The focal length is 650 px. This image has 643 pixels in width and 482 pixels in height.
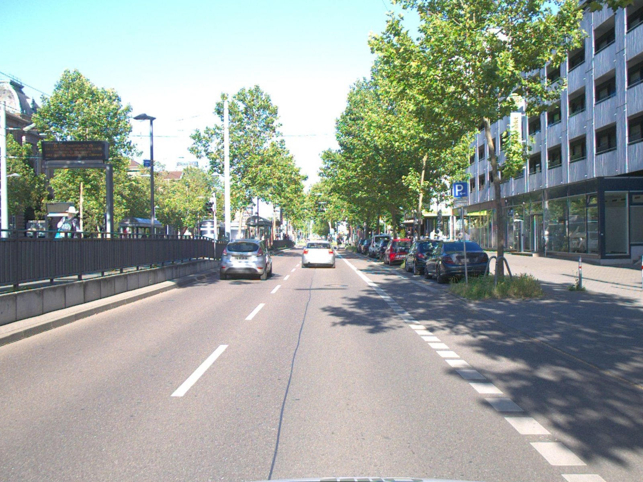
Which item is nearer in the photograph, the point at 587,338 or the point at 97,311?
the point at 587,338

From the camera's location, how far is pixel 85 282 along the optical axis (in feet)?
44.5

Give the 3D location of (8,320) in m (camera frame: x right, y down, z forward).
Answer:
(-4.86, 1.17, 10.21)

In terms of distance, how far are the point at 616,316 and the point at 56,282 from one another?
34.3 feet

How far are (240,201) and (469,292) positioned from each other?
32063 mm

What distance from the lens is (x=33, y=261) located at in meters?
11.5

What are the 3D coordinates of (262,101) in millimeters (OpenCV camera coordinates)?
(-4167, -9387, 45956)

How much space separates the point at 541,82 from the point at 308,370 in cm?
1342

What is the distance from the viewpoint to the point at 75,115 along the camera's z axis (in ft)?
146

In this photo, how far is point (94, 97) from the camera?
151ft

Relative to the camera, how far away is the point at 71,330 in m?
10.1

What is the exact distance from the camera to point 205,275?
2441 centimetres

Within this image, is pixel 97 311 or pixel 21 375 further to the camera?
pixel 97 311

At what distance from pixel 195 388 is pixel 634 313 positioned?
31.8 ft

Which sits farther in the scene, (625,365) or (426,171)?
(426,171)

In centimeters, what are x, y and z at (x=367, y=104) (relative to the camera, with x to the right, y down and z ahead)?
(288, -812, 4048)

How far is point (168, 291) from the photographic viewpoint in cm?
1758

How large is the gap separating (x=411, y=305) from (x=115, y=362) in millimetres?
8695

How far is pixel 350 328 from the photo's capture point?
1081cm

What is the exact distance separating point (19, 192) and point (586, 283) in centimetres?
5381

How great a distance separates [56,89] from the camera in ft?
153

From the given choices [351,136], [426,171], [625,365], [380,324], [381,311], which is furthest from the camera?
[351,136]

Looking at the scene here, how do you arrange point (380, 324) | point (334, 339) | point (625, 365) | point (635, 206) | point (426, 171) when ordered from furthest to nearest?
point (426, 171)
point (635, 206)
point (380, 324)
point (334, 339)
point (625, 365)
